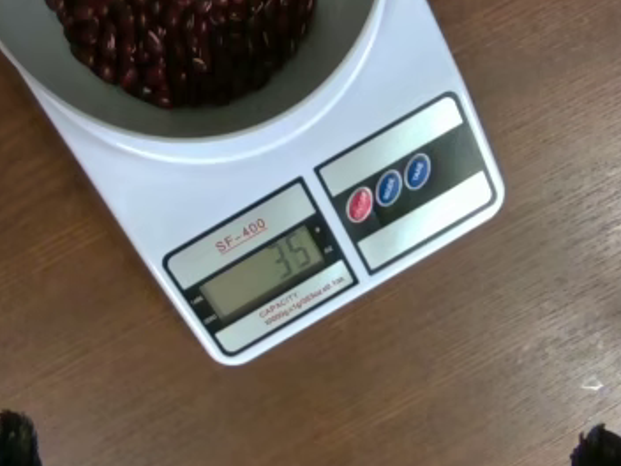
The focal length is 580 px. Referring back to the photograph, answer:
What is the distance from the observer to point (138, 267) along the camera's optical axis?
0.26m

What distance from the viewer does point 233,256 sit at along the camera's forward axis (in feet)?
0.80

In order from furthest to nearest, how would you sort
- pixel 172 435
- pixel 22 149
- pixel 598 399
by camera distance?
pixel 598 399
pixel 172 435
pixel 22 149

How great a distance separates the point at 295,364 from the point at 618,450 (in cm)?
20.1

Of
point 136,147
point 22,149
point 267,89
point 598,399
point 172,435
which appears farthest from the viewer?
point 598,399

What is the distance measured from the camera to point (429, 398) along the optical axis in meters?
0.29

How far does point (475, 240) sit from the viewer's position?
27.8cm

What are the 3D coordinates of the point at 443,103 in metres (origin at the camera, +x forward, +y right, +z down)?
(0.243, 0.056, -0.055)

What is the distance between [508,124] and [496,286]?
0.08 meters

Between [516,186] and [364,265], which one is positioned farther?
[516,186]

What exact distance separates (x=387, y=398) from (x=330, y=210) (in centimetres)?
10.5

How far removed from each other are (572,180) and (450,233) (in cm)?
7.3

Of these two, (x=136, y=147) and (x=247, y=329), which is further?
(x=247, y=329)

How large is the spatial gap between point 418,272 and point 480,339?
1.95 inches

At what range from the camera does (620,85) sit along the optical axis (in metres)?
0.28

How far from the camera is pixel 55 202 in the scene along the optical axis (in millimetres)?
249

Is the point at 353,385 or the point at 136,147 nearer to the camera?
the point at 136,147

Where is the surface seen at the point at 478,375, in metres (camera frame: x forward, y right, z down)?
(0.291, 0.087, 0.073)

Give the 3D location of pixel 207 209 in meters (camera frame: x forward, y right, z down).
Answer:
(0.235, -0.042, -0.010)

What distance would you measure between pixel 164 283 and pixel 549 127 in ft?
0.63

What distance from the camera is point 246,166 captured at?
23.4 centimetres

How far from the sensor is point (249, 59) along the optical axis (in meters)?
0.20

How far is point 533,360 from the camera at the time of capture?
294mm
